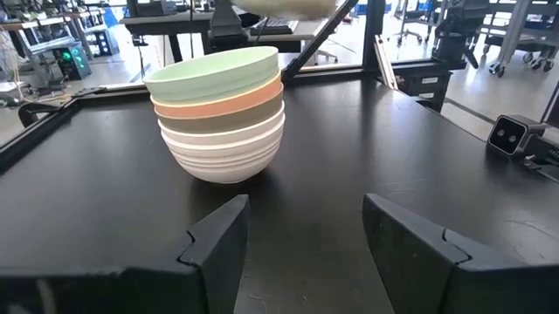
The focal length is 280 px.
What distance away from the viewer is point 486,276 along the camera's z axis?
0.050 metres

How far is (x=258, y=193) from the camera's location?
352 millimetres

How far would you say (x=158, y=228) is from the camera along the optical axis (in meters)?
0.309

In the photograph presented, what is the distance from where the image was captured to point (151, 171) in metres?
0.409

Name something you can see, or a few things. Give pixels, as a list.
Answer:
- mint green bowl (214, 71)

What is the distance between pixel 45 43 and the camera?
4114 mm

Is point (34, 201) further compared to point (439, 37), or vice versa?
point (439, 37)

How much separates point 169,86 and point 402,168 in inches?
11.96

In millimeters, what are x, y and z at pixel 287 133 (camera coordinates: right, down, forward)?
(11, -46, 492)

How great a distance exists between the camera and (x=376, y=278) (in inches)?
9.58

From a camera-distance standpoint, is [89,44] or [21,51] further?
[89,44]

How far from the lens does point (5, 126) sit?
2902 millimetres

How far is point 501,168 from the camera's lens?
37.1 centimetres

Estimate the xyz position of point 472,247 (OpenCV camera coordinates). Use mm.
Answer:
(44, 20, 65)

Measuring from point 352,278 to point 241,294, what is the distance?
9.6cm

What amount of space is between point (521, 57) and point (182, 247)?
543.5 centimetres

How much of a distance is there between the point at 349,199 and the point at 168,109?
0.224 metres

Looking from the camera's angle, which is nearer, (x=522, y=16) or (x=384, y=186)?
(x=384, y=186)
